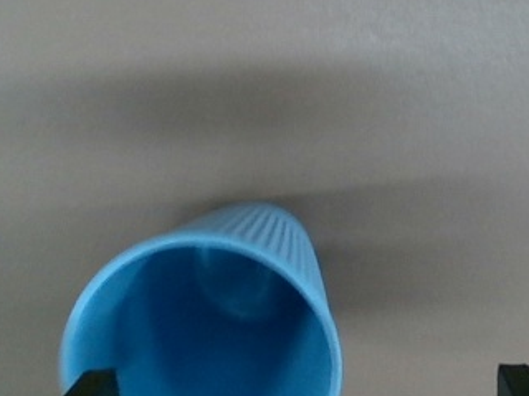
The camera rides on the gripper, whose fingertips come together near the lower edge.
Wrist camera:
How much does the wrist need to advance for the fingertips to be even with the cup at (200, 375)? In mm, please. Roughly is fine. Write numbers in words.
Seventy-two millimetres.
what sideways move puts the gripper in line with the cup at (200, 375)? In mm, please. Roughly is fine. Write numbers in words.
Left by forty-five millimetres.
